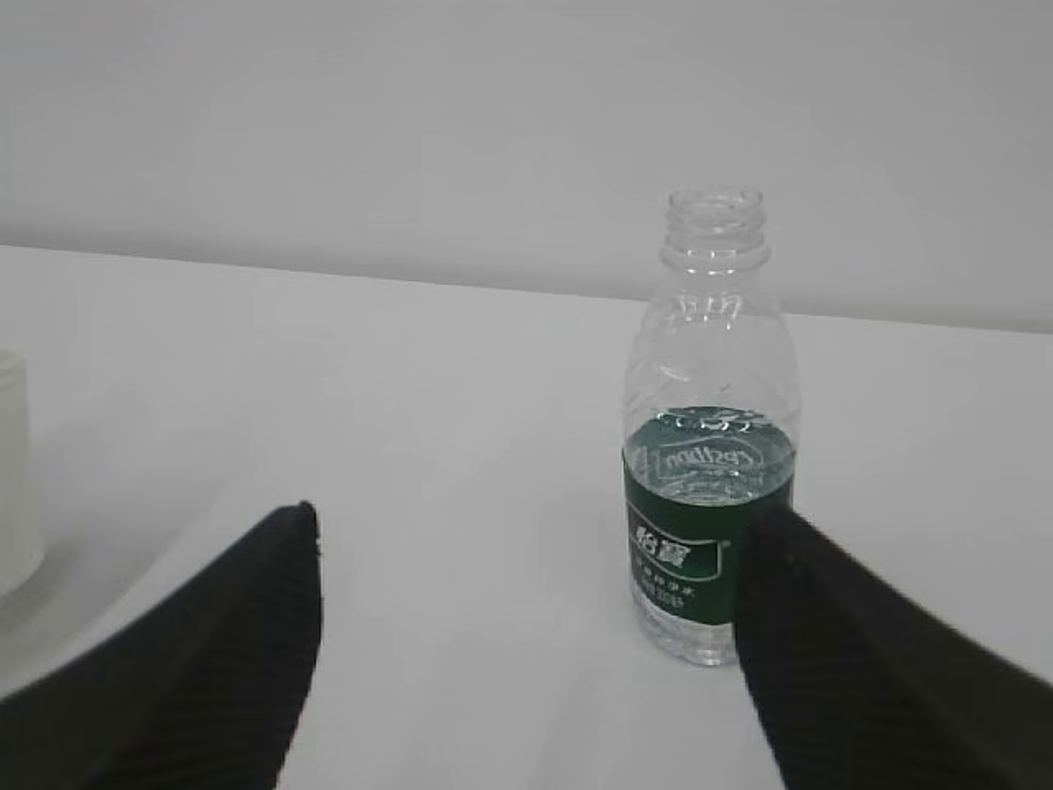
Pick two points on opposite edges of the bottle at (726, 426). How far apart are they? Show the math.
True span ≈ 5.7 cm
Opposite edges: (624, 426), (798, 426)
Span in the image = 798 - 624 = 174 px
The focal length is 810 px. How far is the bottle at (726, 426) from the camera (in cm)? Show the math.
Distance from the camera = focal length · true span / span in the image = 810 · 5.7 / 174 = 26.5 cm
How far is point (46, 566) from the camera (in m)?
0.364
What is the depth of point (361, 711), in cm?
28.7
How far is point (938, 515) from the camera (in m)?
0.351
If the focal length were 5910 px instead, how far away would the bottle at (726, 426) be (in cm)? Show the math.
Distance from the camera = focal length · true span / span in the image = 5910 · 5.7 / 174 = 193.6 cm
